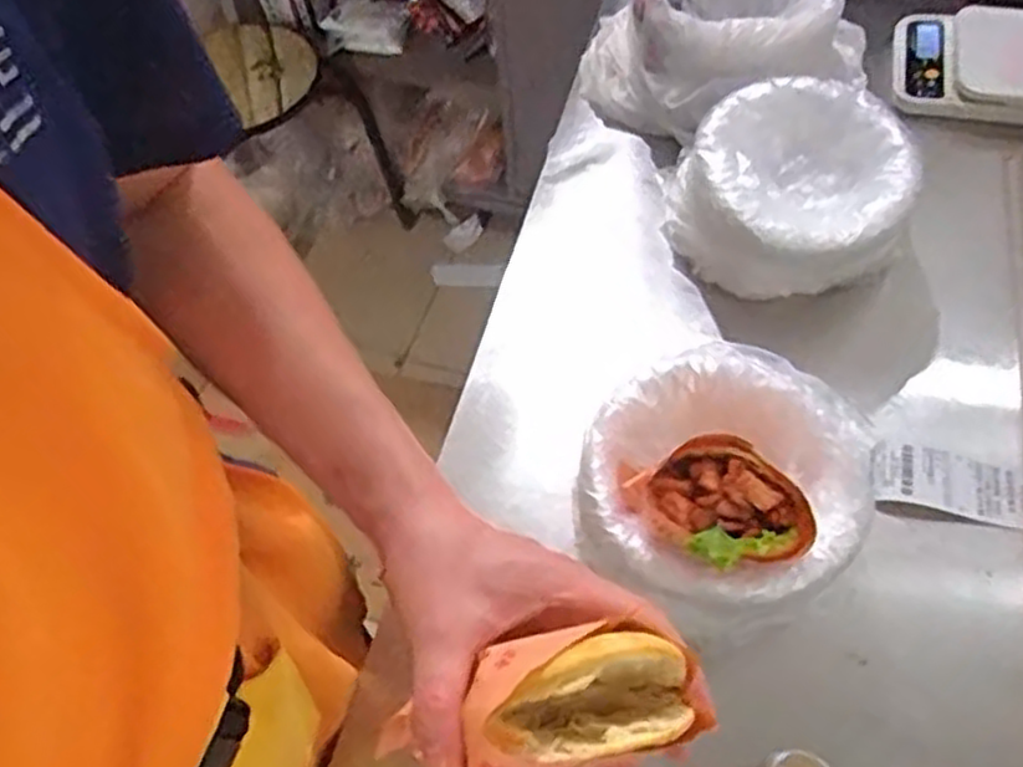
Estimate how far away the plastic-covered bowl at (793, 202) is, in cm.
75.3
